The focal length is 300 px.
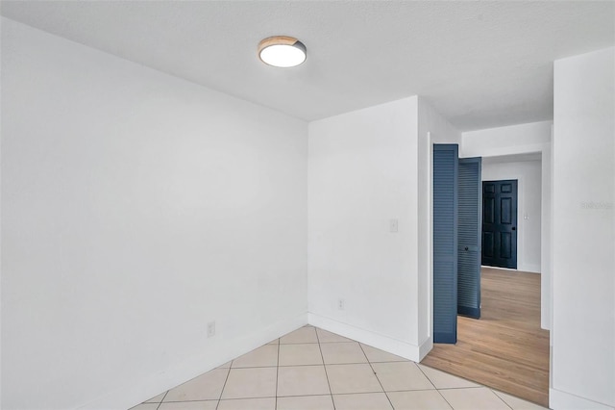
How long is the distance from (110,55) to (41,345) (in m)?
1.85

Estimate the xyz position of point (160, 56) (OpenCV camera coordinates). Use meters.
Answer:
(-1.00, -1.01, 2.03)

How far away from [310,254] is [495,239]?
16.8ft

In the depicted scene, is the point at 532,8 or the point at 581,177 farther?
the point at 581,177

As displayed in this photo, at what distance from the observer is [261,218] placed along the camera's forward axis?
119 inches

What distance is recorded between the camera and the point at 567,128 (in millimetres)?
2010

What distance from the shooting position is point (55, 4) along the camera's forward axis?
4.98ft

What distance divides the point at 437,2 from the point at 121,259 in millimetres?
2430

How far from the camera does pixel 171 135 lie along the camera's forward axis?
7.63 feet

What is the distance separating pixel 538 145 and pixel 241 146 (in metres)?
3.49

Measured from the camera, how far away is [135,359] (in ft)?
6.86

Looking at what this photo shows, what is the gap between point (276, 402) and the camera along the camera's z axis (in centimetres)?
210

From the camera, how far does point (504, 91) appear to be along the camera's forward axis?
2.64m

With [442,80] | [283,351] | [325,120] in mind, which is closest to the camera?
[442,80]

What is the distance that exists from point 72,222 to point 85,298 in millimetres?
486

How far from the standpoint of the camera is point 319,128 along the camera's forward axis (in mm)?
3488

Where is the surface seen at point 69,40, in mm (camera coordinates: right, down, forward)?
(-1465, -1009, 1837)

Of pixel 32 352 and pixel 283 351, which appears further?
pixel 283 351

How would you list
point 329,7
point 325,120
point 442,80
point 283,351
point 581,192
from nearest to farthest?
point 329,7 → point 581,192 → point 442,80 → point 283,351 → point 325,120

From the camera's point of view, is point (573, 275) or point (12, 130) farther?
point (573, 275)

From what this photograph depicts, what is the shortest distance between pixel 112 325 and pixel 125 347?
0.19m

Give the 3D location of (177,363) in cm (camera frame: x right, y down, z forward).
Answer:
(-101, 123, 232)

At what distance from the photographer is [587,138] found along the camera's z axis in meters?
1.94
